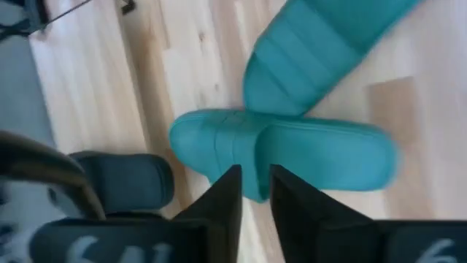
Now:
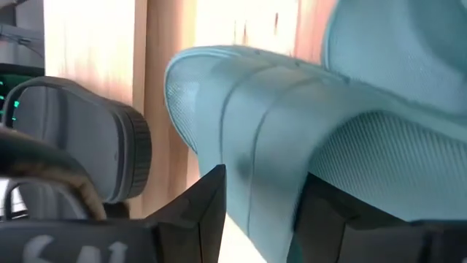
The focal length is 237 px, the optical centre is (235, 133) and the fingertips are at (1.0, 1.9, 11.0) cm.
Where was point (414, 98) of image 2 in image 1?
[280, 114]
